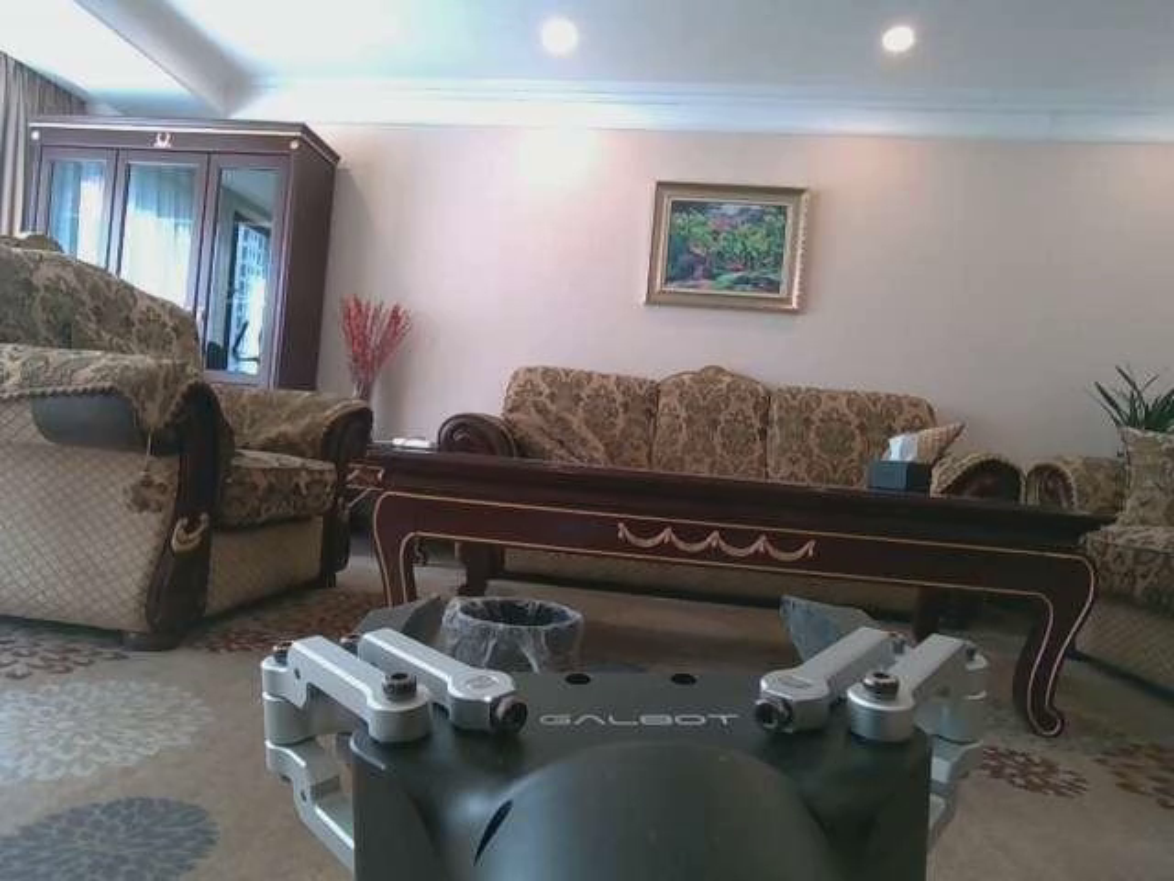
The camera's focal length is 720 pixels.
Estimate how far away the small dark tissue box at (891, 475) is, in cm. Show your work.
Real span: about 16.0 cm
Opposite edges: (868, 474), (930, 478)
Apparent span = sqrt((930 - 868)^2 + (478 - 474)^2) = 62 px
Depth = focal length * real span / apparent span = 720 * 16.0 / 62 = 185.8 cm
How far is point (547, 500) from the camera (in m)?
1.72
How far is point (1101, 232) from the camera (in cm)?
350.9
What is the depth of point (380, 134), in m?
3.99
